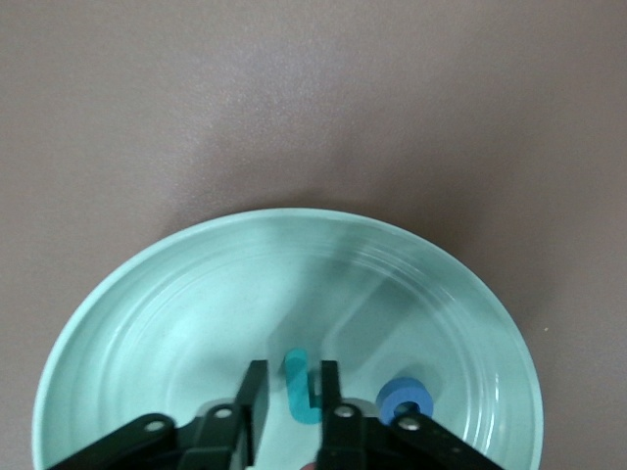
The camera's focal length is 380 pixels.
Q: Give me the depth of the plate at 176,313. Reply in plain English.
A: Measured from the camera, the plate at 176,313 is 15.5 cm away.
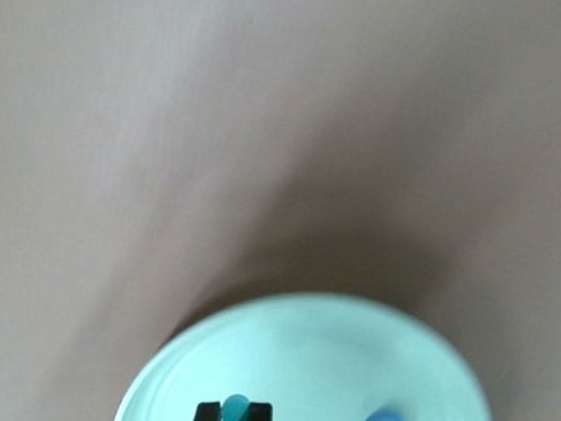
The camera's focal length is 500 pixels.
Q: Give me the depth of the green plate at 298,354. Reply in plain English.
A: Measured from the camera, the green plate at 298,354 is 25.2 cm away.
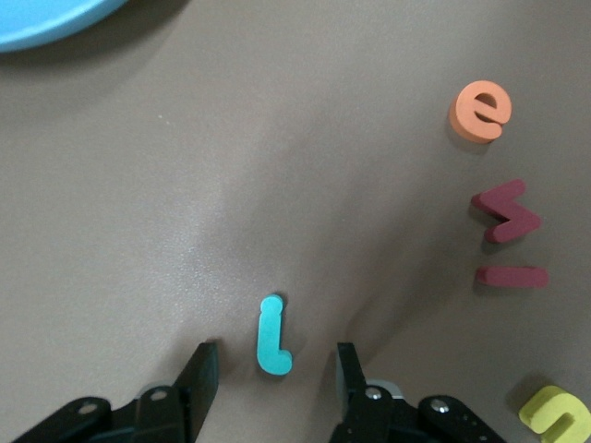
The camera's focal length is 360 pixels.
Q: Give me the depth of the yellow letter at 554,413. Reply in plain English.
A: Measured from the camera, the yellow letter at 554,413 is 15.4 cm away.
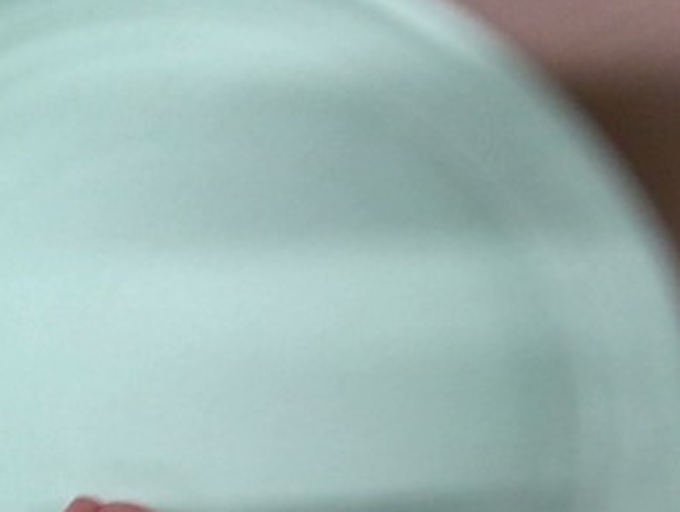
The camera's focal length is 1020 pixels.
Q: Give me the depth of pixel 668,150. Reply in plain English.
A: Measured from the camera, pixel 668,150 is 18.2 cm away.
